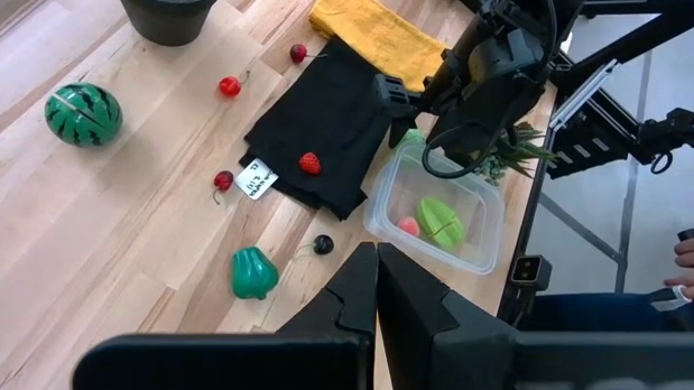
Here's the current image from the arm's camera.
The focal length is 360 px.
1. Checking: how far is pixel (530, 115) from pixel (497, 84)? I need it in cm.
42.3
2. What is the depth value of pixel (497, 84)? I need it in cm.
33.8
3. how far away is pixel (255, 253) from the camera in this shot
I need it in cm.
39.0
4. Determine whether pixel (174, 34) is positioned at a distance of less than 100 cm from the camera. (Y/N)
Y
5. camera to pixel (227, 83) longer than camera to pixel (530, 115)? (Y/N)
N
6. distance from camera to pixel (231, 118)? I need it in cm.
45.0
